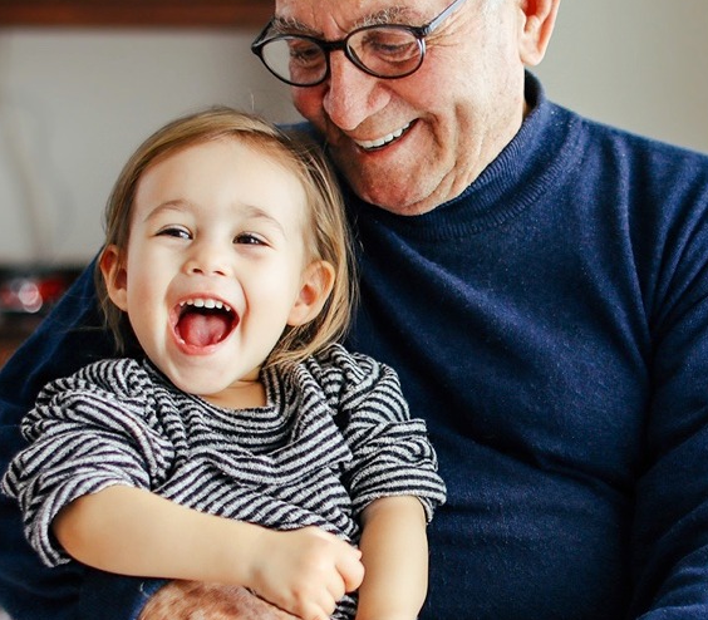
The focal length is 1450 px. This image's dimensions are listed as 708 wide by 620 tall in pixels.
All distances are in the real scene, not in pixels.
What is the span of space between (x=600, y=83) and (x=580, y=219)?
1.37 meters

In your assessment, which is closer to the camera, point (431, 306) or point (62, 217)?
point (431, 306)

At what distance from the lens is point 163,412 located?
1308 millimetres

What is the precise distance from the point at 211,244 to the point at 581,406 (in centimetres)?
41

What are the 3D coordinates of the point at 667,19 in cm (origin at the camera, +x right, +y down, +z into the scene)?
(61, -56, 279)

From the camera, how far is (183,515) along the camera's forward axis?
120cm

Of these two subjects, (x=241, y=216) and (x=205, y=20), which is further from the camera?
(x=205, y=20)

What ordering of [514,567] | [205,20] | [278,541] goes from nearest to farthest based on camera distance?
[278,541] < [514,567] < [205,20]

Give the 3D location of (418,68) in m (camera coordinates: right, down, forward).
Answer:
(0.06, -0.23, 1.41)

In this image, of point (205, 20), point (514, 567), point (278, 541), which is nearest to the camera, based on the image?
point (278, 541)

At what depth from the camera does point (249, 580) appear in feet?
3.89

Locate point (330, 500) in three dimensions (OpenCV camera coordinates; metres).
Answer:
(-0.02, 0.17, 1.29)

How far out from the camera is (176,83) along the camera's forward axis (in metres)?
3.18

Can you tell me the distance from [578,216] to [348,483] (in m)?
0.39

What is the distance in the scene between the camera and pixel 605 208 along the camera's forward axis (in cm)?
150

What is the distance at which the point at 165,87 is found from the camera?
3.18 meters

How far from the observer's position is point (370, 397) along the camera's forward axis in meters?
1.36

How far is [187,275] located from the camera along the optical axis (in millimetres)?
1298

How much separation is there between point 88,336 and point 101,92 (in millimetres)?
1791

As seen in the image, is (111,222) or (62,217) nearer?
(111,222)

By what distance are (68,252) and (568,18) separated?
1211 mm

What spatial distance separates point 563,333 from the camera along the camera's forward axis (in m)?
1.46

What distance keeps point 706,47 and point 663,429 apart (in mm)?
1564
